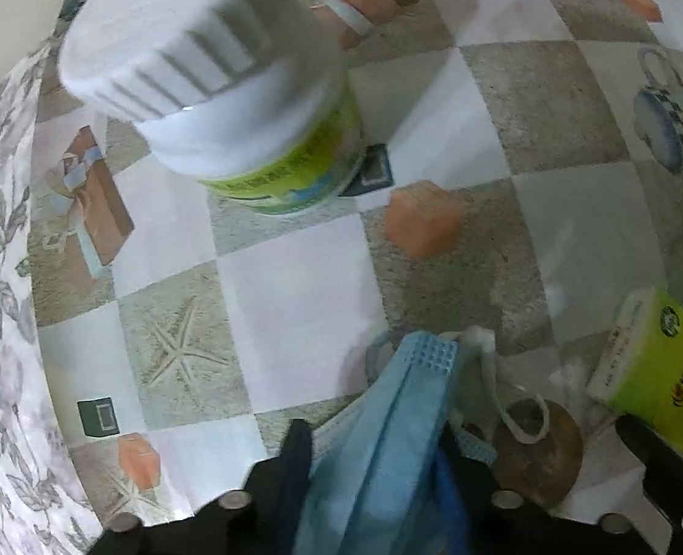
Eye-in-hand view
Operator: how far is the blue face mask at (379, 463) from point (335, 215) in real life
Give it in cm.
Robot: 9.2 cm
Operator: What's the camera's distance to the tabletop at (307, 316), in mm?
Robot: 144 mm
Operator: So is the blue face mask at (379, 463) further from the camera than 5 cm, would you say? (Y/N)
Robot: Y
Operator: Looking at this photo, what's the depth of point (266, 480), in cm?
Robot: 8.0 cm
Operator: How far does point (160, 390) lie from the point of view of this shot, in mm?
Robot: 155 mm
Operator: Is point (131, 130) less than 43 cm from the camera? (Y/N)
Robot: Y
